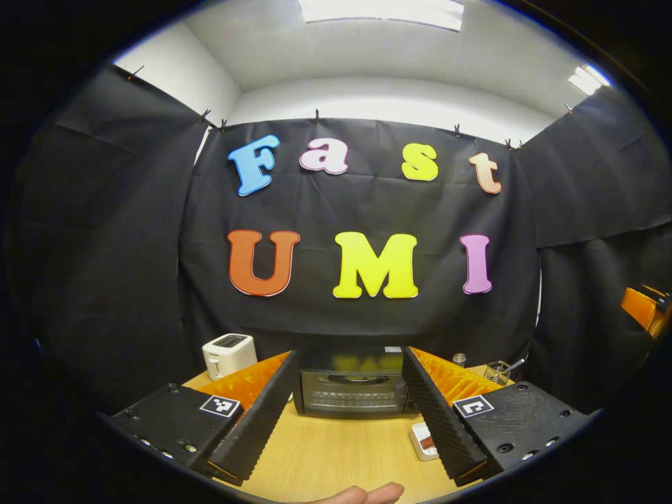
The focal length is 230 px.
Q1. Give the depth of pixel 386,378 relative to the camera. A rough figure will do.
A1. 409 mm

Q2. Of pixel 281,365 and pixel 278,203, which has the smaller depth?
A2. pixel 281,365

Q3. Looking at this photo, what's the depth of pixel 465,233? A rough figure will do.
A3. 830 mm

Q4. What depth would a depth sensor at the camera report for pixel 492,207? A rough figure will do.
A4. 826 mm

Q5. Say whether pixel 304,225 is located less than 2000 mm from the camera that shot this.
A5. yes

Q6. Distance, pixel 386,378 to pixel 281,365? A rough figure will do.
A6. 400 mm

